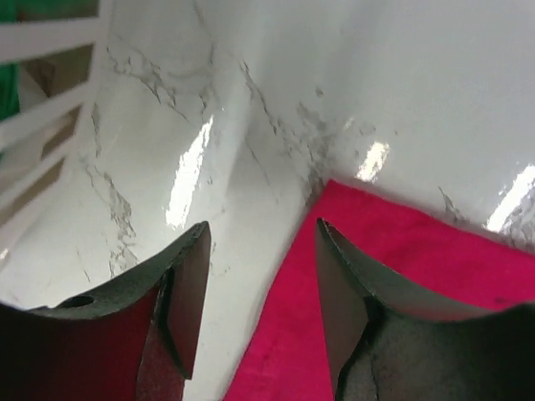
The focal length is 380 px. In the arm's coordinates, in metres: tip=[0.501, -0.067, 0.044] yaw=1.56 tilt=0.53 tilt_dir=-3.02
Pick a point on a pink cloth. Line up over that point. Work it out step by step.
Pink cloth: at (281, 375)
Spot straight below the gripper: (265, 204)
Error right in the image ≈ 0.008 m
Error up in the image ≈ -0.109 m
Image right, in the arm's axes = (cos(yaw), sin(yaw)) = (cos(1.56), sin(1.56)) = (0.011, 1.000)
Image up, in the arm's axes = (-sin(yaw), cos(yaw)) = (-1.000, 0.011)
Move = error right · image right + error up · image up = 0.008 · (0.011, 1.000) + (-0.109) · (-1.000, 0.011) = (0.109, 0.007) m
New position = tip + move = (0.501, -0.067) + (0.109, 0.007) = (0.610, -0.060) m
Distance to move = √(0.109² + 0.007²) = 0.109 m
Lined up to begin with (within 0.02 m)? 0.109 ≥ 0.02, so no
